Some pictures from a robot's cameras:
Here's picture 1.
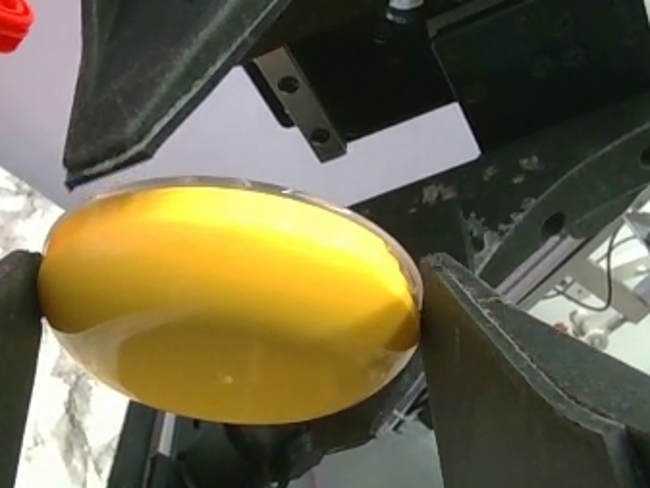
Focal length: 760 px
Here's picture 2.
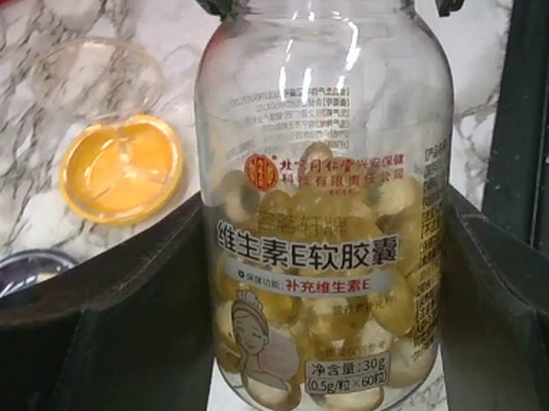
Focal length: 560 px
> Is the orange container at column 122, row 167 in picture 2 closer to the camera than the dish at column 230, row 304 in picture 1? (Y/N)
N.
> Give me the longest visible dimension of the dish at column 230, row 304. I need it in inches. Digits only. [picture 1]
2.6
